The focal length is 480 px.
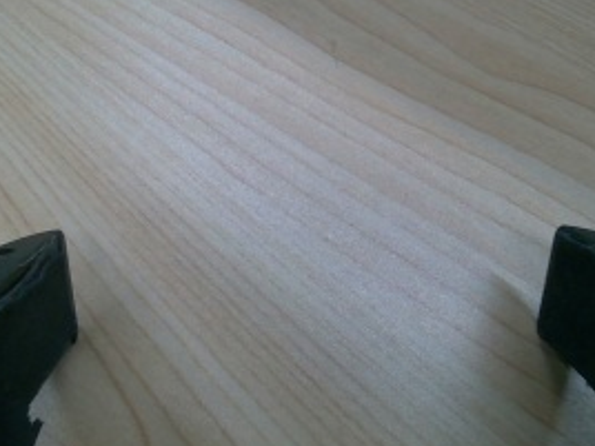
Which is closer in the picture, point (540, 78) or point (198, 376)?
point (198, 376)

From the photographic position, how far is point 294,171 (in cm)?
11.4

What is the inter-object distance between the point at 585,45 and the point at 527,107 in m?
0.030

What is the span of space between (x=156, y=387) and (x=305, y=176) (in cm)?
5.6

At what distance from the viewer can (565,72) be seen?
0.131 meters

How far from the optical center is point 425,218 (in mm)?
111

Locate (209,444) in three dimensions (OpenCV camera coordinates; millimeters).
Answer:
(-16, 41, 89)

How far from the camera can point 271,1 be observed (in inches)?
5.39

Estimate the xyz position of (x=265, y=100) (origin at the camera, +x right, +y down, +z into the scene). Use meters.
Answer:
(-0.008, -0.031, 0.122)

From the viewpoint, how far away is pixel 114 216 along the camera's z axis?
10.6 cm

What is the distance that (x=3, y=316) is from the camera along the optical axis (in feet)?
0.200

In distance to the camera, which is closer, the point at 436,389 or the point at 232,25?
the point at 436,389

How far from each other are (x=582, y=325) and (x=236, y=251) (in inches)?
2.53

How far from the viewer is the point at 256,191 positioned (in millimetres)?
111

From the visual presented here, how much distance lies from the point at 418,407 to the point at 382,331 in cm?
1.5

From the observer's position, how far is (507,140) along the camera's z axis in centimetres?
12.1

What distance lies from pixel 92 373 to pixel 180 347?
0.018 meters

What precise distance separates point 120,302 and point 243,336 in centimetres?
2.6

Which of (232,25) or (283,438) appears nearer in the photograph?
(283,438)

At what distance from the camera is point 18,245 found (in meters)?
0.075

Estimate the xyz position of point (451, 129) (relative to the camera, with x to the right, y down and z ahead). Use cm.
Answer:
(3.8, -2.3, 12.1)
